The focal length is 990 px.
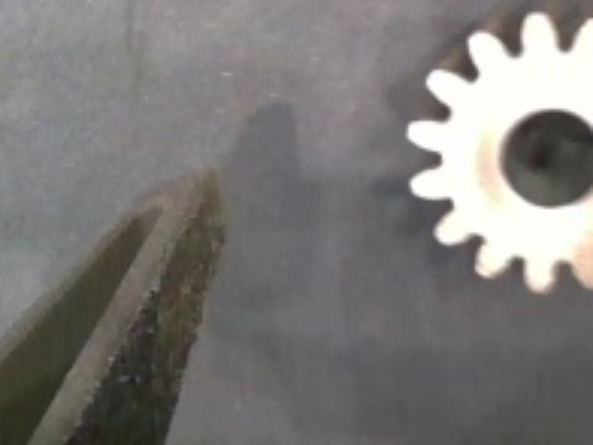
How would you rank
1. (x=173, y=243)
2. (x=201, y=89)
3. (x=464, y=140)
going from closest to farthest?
(x=173, y=243) → (x=464, y=140) → (x=201, y=89)

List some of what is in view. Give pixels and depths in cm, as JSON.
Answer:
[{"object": "small silver blunt-toothed spur gear", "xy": [555, 152], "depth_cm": 13.9}]

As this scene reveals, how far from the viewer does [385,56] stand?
0.16m

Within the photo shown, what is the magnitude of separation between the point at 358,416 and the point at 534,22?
3.40 inches

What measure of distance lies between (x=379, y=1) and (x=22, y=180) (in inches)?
2.79

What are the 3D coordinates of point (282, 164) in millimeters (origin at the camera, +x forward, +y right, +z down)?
(171, -1, -10)

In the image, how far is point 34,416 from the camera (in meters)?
0.09

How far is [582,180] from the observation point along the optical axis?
13.7cm

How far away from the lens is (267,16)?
0.16 metres

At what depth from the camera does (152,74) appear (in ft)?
0.56

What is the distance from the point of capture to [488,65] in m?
0.13

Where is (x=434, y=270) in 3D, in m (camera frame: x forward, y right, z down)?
(0.171, 0.024, 0.008)

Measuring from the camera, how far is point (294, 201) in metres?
0.17

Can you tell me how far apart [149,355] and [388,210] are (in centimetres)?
7.2

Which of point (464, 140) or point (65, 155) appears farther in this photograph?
point (65, 155)

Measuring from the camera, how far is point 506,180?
138 millimetres

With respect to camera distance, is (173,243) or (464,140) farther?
(464,140)

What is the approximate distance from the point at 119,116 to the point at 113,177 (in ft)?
0.04
